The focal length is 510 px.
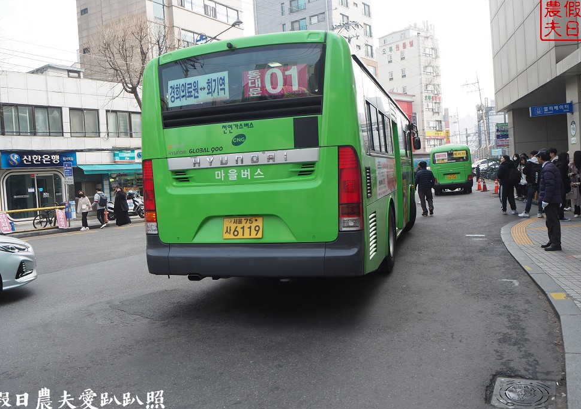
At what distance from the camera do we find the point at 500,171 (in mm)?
14964

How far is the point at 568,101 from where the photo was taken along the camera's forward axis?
15385mm

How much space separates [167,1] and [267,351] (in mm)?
39983

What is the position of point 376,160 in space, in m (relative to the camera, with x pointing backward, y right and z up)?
(-6.40, 1.08, 0.56)

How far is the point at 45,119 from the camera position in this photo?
27.3 meters

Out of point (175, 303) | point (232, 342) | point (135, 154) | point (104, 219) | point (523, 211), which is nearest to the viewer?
point (232, 342)

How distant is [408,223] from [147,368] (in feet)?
28.9

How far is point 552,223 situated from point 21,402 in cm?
825

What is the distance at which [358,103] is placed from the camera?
5.37 meters

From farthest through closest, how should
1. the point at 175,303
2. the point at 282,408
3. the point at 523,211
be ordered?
the point at 523,211 → the point at 175,303 → the point at 282,408

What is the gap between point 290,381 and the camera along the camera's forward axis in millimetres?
3867

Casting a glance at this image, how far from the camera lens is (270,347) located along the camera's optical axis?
15.3ft

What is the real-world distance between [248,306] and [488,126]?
67072 mm

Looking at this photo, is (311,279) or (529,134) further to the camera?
(529,134)

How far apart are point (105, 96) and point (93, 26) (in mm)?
15058

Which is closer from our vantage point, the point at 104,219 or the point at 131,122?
the point at 104,219

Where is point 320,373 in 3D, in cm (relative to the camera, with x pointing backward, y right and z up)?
(-402, 24, -134)

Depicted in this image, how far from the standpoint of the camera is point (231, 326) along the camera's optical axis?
5340 millimetres

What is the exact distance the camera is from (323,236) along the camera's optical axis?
16.6ft

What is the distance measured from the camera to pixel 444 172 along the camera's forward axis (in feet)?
92.2

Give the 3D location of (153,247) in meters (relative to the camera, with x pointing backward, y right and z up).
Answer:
(-5.62, -1.52, -0.48)

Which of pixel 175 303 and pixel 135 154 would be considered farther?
pixel 135 154

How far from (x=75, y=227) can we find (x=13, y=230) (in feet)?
8.29
